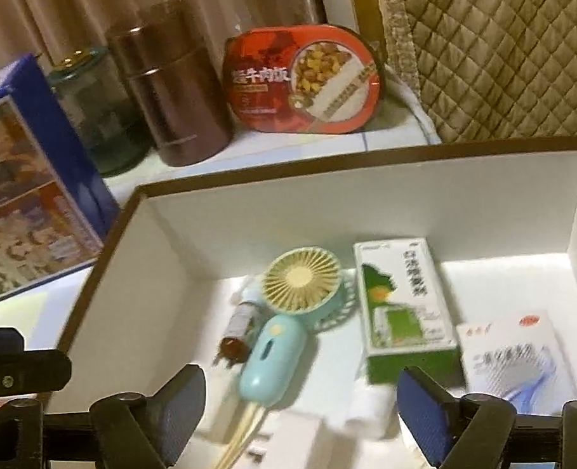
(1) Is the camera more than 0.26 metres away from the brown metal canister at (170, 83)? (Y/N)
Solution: Y
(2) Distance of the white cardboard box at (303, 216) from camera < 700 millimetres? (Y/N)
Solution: Y
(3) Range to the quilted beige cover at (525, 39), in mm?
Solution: 537 millimetres
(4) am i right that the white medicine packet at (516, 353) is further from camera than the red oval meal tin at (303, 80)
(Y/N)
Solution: N
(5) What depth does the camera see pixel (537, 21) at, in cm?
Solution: 52.2 centimetres
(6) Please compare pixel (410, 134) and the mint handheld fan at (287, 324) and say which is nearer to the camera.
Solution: The mint handheld fan at (287, 324)
